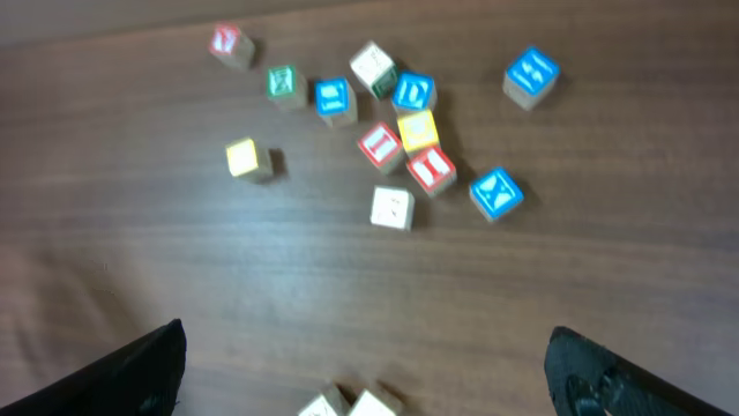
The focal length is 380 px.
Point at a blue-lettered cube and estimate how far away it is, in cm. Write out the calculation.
Position in the image: (413, 97)
Opposite edges: (394, 93), (435, 93)
Size in pixels = 435 − 394 = 41 px
Physical size ≈ 3.6 cm
Distance from the camera = focal length × physical size / size in pixels = 380 × 3.6 / 41 = 33.4 cm
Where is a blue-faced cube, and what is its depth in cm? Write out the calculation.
Position in the image: (532, 74)
Opposite edges: (514, 62), (546, 94)
Size in pixels = √((546 − 514)² + (94 − 62)²) = 45 px
Physical size ≈ 3.7 cm
Distance from the camera = focal length × physical size / size in pixels = 380 × 3.7 / 45 = 31.2 cm
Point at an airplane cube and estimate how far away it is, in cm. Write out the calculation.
Position in the image: (432, 169)
Opposite edges: (420, 154), (446, 188)
Size in pixels = √((446 − 420)² + (188 − 154)²) = 43 px
Physical size ≈ 3.7 cm
Distance from the camera = focal length × physical size / size in pixels = 380 × 3.7 / 43 = 32.7 cm
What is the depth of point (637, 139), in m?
0.298
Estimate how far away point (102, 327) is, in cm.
40.8
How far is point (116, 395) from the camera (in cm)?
7.0
